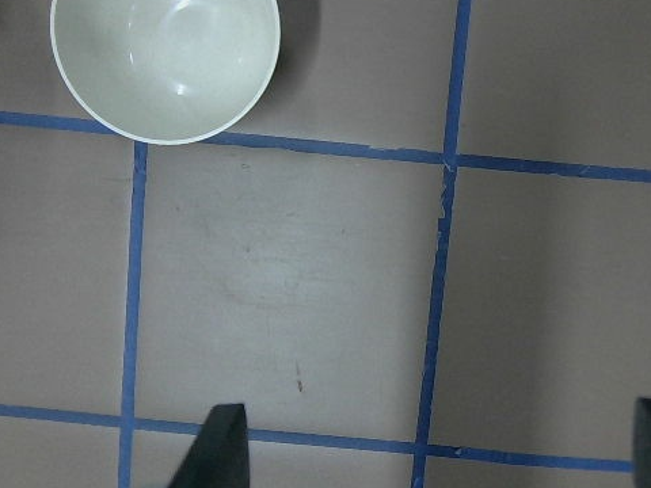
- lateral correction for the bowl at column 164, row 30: left
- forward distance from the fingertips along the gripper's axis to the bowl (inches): 13.4
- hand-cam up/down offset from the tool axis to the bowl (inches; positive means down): -5.7
